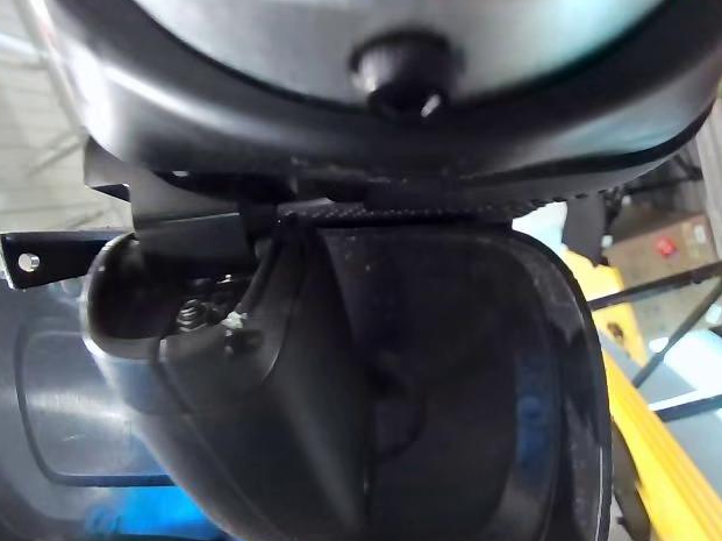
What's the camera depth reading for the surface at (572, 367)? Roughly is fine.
approx. 9 centimetres
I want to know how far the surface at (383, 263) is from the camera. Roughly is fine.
approx. 10 centimetres
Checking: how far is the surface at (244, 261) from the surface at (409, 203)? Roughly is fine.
approx. 3 centimetres
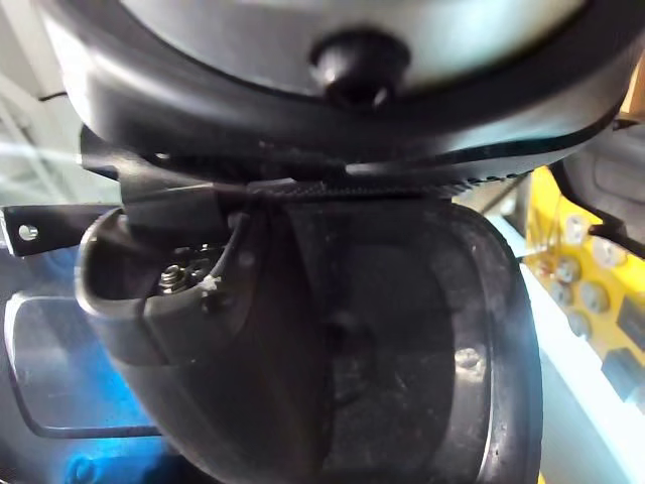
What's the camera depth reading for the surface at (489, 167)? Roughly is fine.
approx. 7 centimetres
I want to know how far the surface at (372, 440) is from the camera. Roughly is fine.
approx. 10 centimetres
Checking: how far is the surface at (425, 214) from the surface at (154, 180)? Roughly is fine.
approx. 7 centimetres
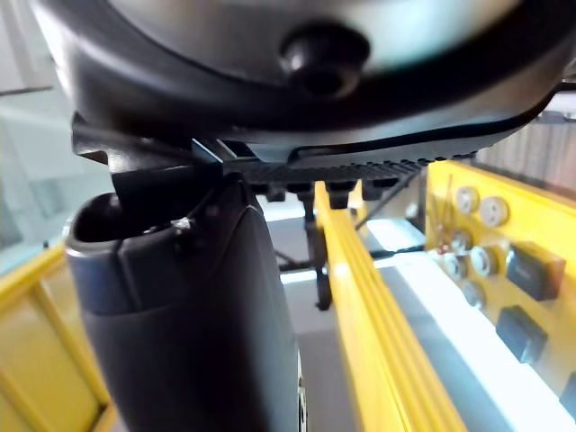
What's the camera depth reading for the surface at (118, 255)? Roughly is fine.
approx. 5 centimetres
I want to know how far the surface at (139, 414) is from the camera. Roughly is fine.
approx. 6 centimetres
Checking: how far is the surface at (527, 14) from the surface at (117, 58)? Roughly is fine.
approx. 7 centimetres
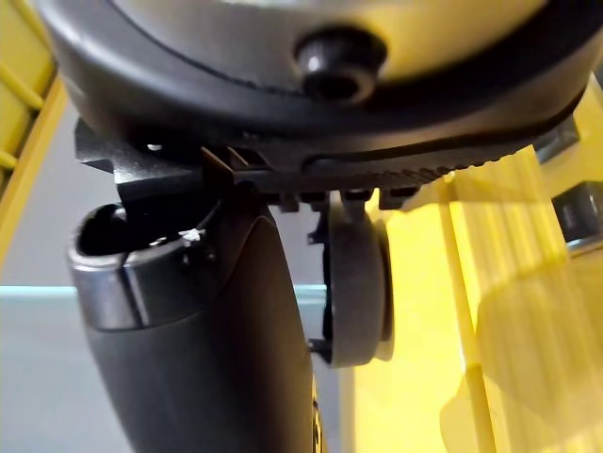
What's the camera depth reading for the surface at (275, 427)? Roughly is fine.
approx. 7 centimetres
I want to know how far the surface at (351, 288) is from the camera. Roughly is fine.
approx. 14 centimetres
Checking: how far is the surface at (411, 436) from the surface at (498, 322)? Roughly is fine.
approx. 6 centimetres
